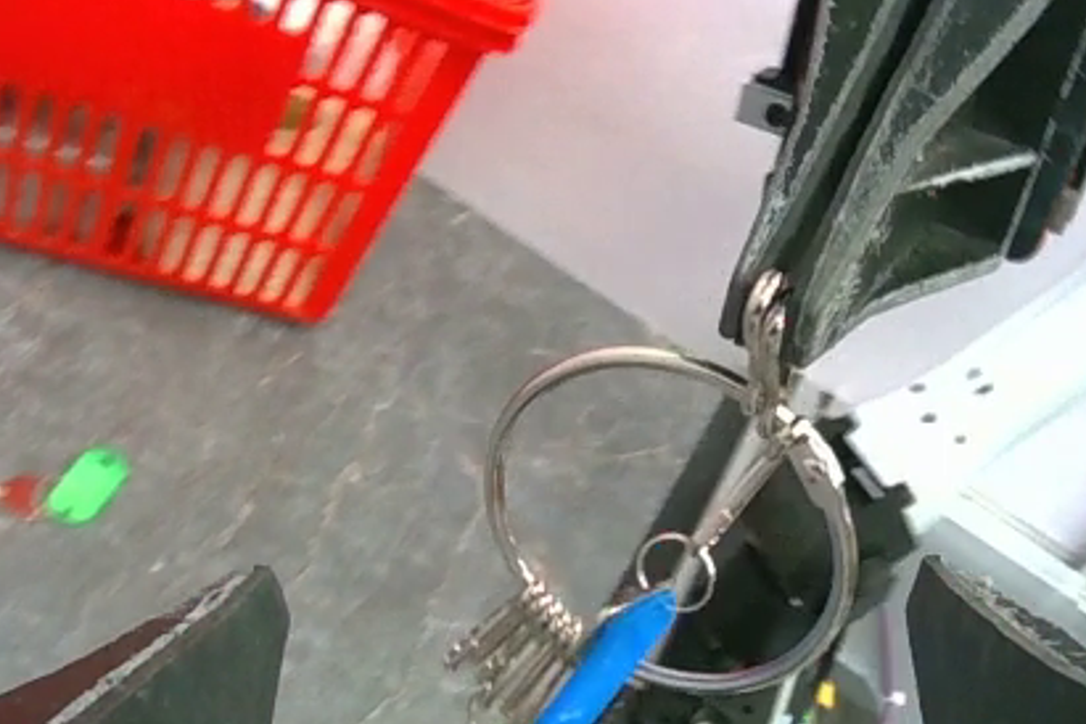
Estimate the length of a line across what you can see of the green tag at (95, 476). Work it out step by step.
True span ≈ 4.4 cm
Endpoints: (58, 521), (116, 452)
Span in pixels = √((116 - 58)² + (521 - 452)²) = 90 px
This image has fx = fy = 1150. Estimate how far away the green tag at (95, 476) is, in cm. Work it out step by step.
Distance = focal length · true span / span in pixels = 1150 · 4.4 / 90 = 56.2 cm
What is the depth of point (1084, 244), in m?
0.78
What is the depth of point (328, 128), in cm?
57.2
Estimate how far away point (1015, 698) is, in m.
0.11
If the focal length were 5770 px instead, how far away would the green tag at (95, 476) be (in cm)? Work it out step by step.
Distance = focal length · true span / span in pixels = 5770 · 4.4 / 90 = 282.1 cm
